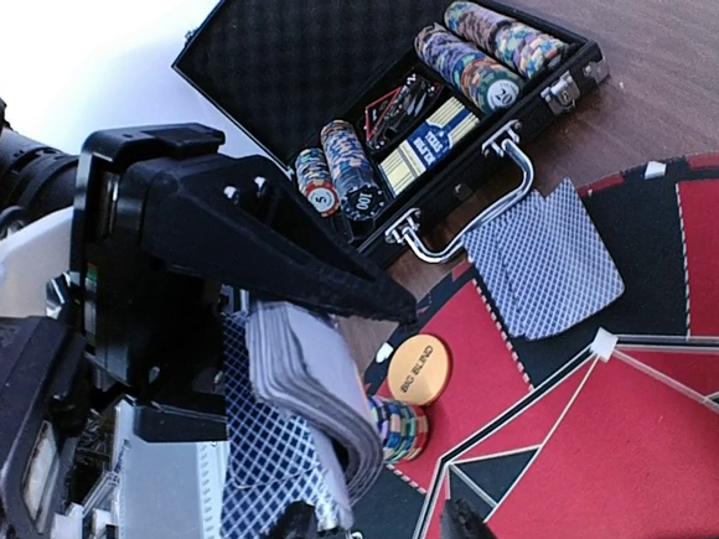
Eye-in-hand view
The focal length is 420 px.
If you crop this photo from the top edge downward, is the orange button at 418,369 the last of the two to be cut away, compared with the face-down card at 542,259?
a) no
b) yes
b
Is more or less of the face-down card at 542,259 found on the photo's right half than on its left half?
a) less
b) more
b
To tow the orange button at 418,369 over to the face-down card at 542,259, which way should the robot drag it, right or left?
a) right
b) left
a
